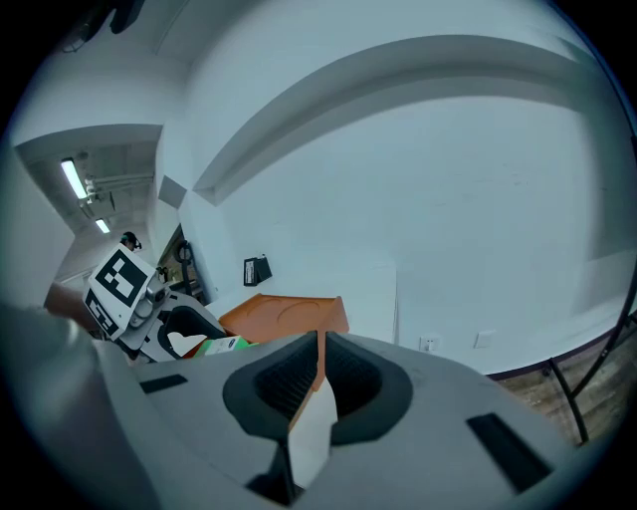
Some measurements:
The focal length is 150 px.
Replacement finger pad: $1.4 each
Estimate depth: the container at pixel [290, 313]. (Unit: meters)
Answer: approximately 0.300 m
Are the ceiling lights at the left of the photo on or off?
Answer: The ceiling lights are on.
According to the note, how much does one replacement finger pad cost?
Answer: One replacement finger pad costs $1.4.
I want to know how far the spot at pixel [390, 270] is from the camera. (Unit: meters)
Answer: approximately 0.599 m
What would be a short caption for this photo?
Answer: A gripper at work in a white-walled room
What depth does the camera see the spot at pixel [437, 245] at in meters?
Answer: approximately 0.503 m
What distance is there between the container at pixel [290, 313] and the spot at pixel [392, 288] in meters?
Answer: approximately 0.347 m
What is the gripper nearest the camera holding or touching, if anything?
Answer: The edge of an orange-brown box or tray
